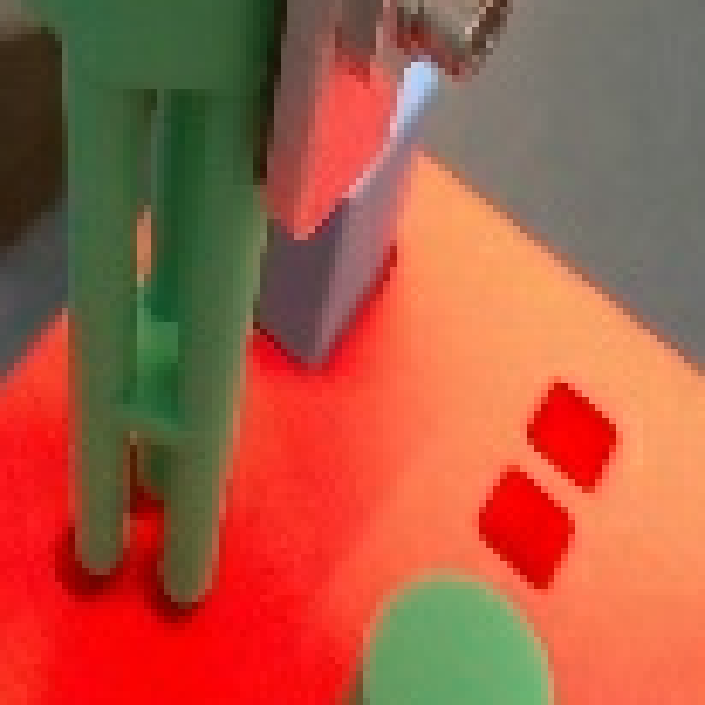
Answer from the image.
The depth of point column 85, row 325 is 178 millimetres.
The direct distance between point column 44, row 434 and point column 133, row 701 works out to 53 millimetres.
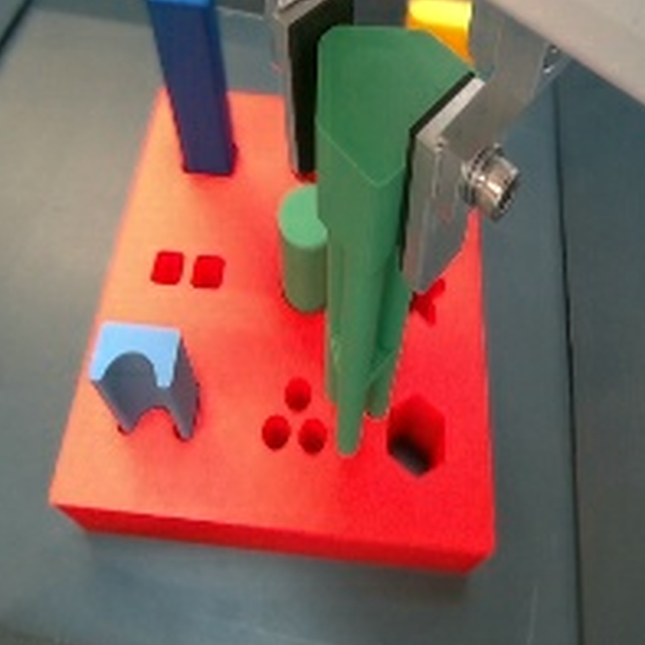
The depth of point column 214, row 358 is 297 millimetres.
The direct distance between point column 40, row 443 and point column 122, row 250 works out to 105 millimetres.
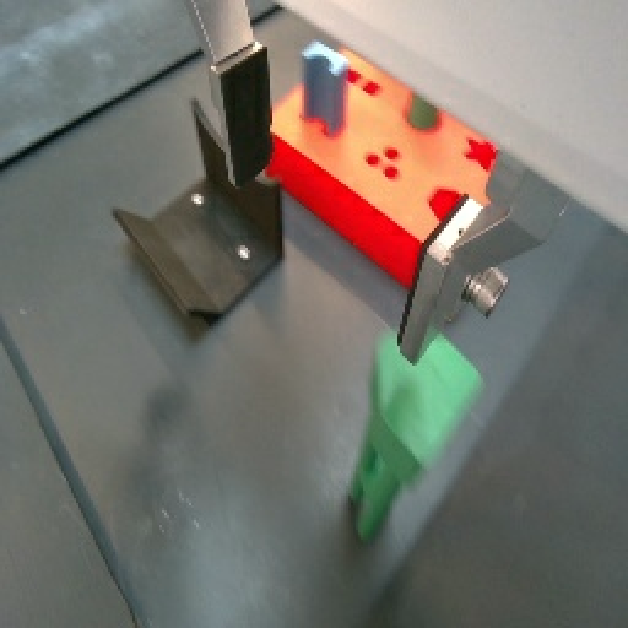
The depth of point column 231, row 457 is 291 millimetres.
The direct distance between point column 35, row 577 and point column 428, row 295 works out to 255 millimetres.
